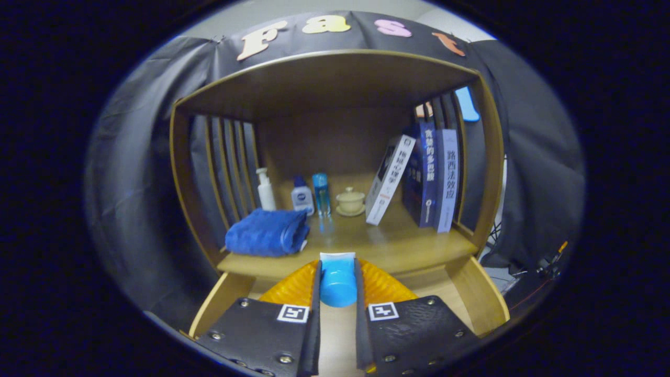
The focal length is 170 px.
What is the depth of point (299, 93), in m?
0.299
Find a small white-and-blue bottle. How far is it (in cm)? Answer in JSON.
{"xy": [302, 196], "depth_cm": 48.8}
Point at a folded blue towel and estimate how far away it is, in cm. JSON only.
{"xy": [267, 233], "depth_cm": 30.0}
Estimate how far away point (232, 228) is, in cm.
31.5
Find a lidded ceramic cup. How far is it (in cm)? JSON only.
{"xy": [350, 201], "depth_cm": 45.0}
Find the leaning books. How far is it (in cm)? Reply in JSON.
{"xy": [419, 175], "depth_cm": 35.1}
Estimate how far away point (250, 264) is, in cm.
27.9
